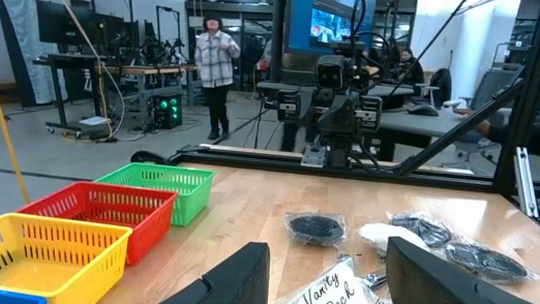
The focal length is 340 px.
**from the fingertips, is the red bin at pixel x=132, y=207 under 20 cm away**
no

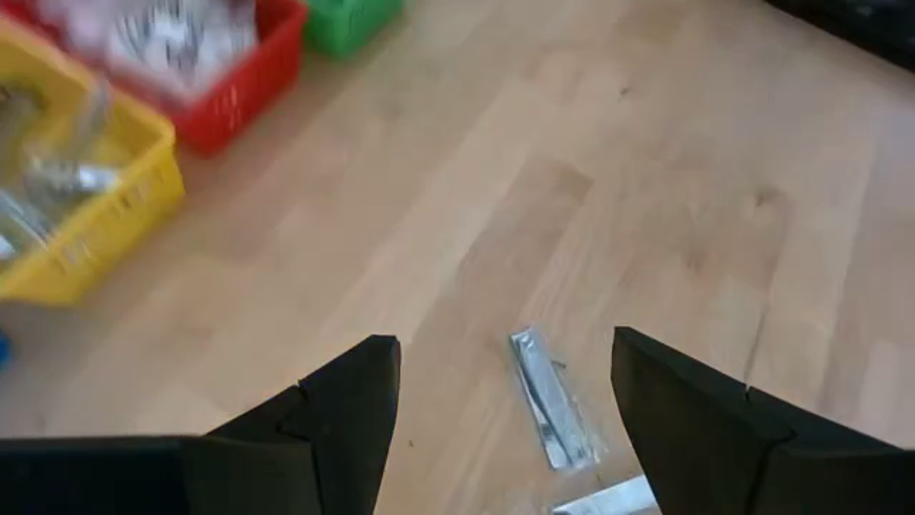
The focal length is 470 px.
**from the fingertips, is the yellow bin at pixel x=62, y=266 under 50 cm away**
yes

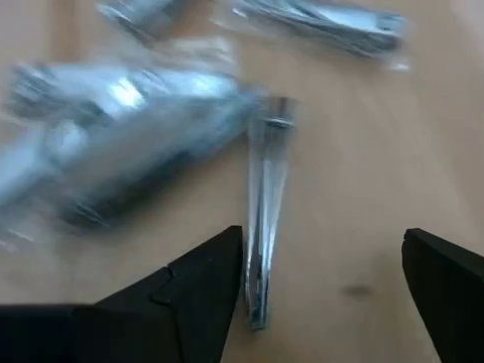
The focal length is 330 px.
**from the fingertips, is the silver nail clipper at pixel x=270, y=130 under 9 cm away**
yes

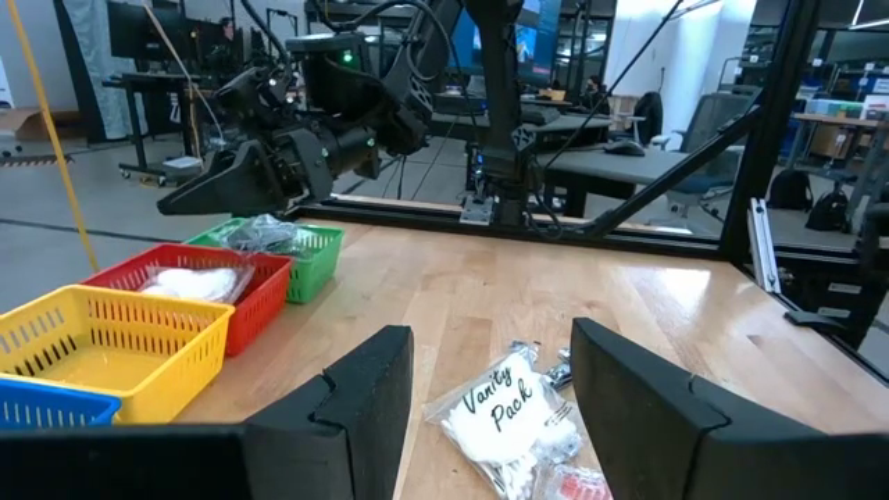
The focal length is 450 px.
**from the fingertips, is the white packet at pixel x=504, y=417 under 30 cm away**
yes

